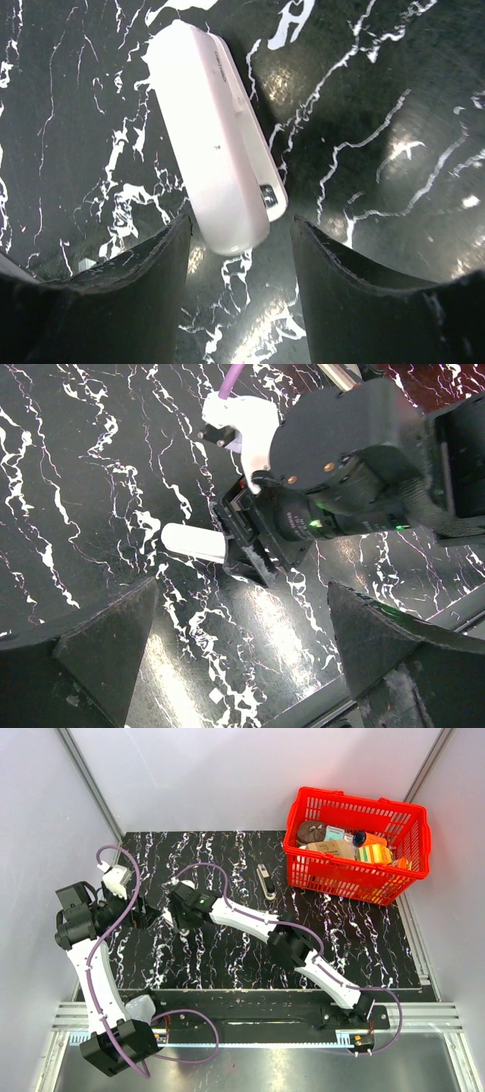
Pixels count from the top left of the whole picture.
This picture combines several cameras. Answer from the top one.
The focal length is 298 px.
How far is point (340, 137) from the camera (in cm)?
15.2
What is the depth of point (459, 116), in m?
0.132
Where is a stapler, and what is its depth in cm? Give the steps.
Pixel: (216, 178)
Edges: (170, 24), (256, 245)
Span in the image = √((256 - 170)² + (245 - 24)²) = 237 px
Physical span ≈ 10.3 cm
Depth = focal length × physical span / span in the image = 298 × 10.3 / 237 = 13.0 cm
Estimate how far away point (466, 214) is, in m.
0.144
